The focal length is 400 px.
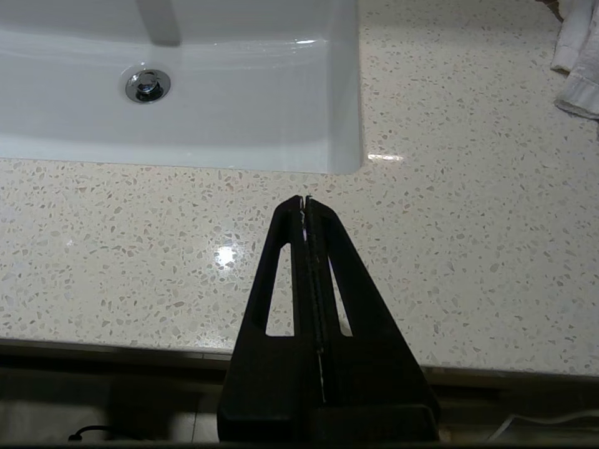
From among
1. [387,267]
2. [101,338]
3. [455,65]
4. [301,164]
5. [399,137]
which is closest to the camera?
[101,338]

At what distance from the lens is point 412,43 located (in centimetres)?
31.1

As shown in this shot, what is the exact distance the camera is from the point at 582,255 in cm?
22.3

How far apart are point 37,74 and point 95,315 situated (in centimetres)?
43.8

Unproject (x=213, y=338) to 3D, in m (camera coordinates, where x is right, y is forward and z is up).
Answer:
(-0.041, 0.186, -0.054)

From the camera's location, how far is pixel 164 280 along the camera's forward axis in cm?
20.3

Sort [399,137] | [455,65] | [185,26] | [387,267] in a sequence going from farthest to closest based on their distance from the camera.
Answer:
[185,26] > [455,65] > [399,137] > [387,267]

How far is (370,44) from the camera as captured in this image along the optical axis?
310 millimetres

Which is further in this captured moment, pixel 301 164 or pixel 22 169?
pixel 301 164

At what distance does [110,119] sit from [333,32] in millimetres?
275

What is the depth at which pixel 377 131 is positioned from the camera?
0.263 meters

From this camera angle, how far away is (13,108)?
45.5 cm

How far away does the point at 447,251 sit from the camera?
22.0 cm

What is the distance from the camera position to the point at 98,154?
43.1 cm

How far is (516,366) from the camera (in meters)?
0.190

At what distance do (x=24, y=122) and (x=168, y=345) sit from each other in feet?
1.342

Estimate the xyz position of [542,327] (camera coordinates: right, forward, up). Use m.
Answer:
(0.117, 0.200, -0.050)

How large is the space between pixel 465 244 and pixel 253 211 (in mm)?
118

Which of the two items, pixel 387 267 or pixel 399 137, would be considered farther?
pixel 399 137

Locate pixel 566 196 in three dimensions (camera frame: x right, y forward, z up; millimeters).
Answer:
(155, 243, 16)

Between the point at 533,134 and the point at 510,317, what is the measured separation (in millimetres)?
131

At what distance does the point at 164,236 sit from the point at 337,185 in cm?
10.4

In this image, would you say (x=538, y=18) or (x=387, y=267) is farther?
(x=538, y=18)
